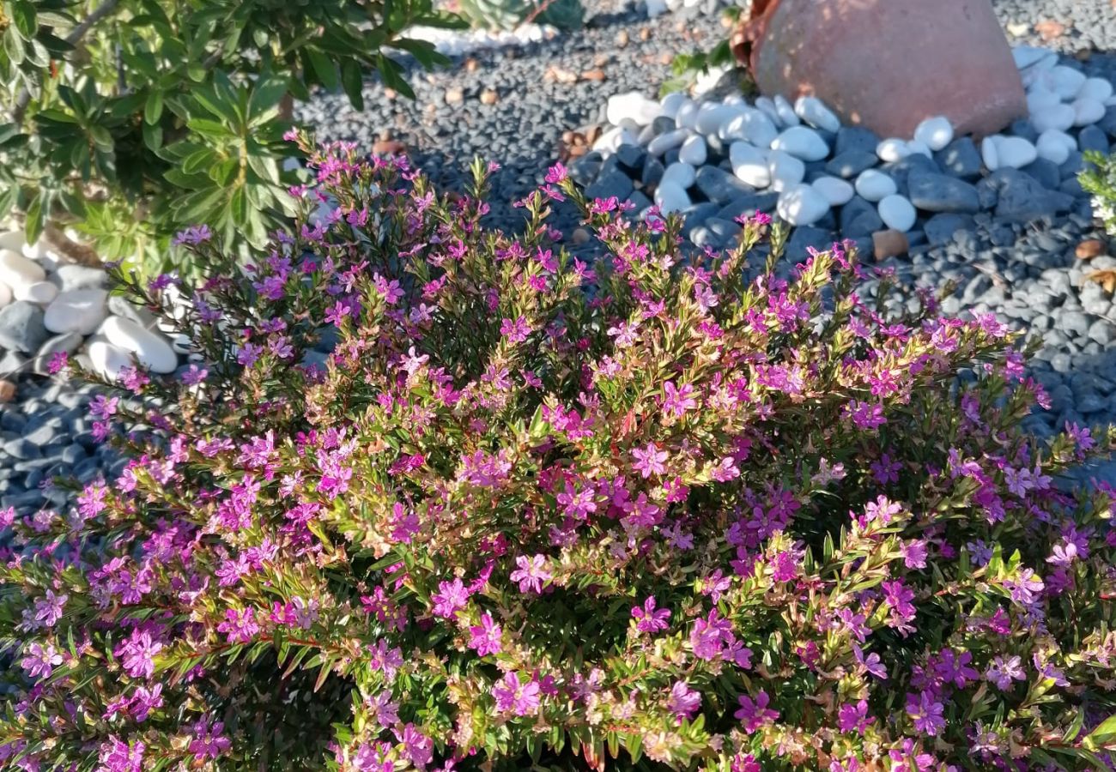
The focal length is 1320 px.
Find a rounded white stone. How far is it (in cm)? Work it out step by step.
Location: (141, 344)
Edges: (105, 322), (177, 366)
Span in pixels = sqrt((177 - 105)^2 + (366 - 322)^2) = 84 px
True span: about 7.0 cm
Distance from the camera = focal length * true span / span in pixels = 1320 * 7.0 / 84 = 110.0 cm
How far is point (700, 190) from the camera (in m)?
1.297
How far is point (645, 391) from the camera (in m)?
0.711
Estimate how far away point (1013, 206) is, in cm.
121.8
